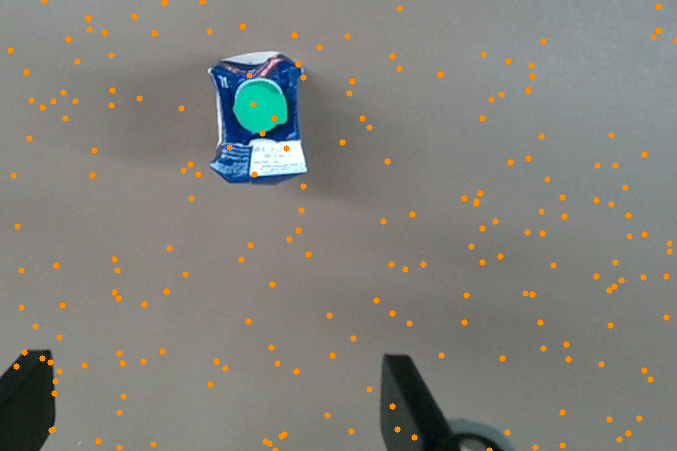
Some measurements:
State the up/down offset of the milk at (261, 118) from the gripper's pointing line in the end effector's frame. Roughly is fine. Up 3 inches.
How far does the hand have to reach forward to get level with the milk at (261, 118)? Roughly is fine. About 8 inches.
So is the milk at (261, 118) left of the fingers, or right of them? Right.
